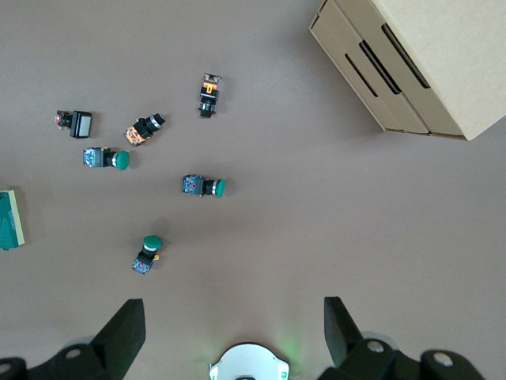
The cardboard box at (422, 61) — left of the gripper or not? Answer in JSON.
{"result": false}
Relative to the claw's center line in the wrist camera, how far up or down is the cardboard box at (422, 61)? Use cm. Answer in JSON. Use signs: + is down.
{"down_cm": -18.1}
How far should the end effector advance along its axis to be level with the cardboard box at (422, 61)? Use cm. Answer in JSON.
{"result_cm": 18.8}
